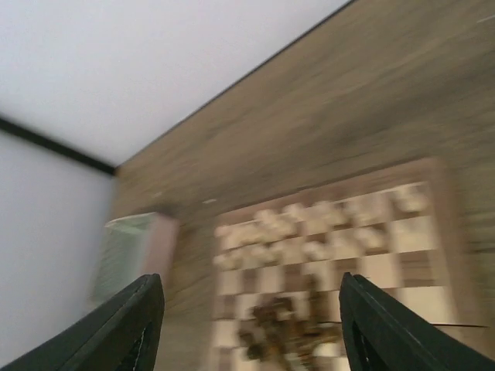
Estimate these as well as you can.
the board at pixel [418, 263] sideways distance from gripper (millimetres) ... right: 142
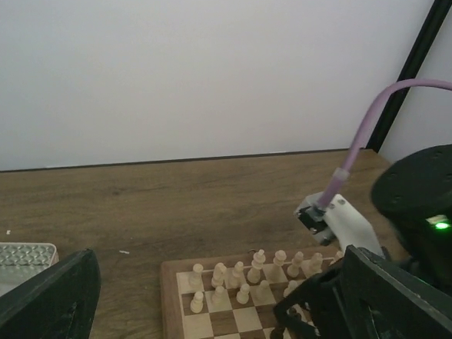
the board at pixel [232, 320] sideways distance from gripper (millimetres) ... right: 16
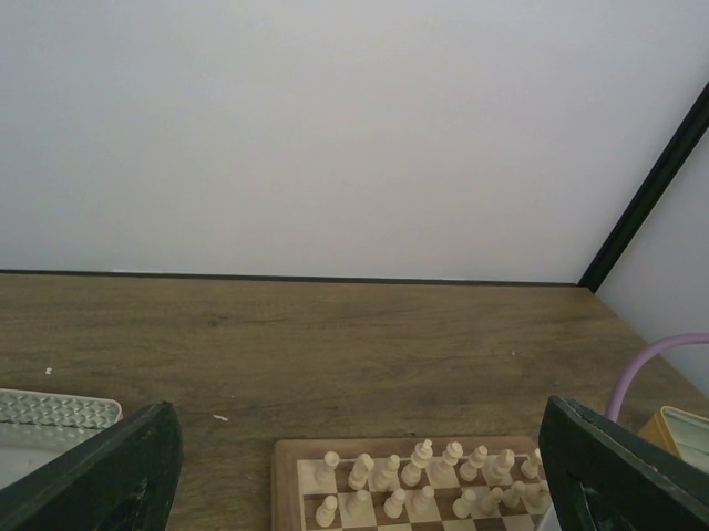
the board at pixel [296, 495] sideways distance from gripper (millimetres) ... left: 55
